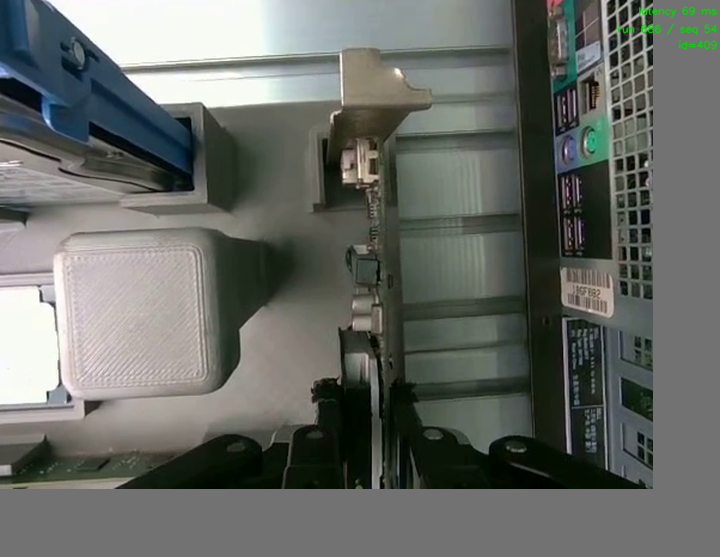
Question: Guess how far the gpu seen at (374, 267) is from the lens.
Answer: It's about 14.7cm away.

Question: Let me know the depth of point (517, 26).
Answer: I'd say 20.7cm.

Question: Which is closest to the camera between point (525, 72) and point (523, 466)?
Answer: It's point (523, 466).

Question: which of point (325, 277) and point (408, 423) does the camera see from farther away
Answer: Probably point (325, 277).

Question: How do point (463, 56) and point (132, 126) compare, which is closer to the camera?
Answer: Point (132, 126).

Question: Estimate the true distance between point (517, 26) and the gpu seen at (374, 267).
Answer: Around 13.8cm.

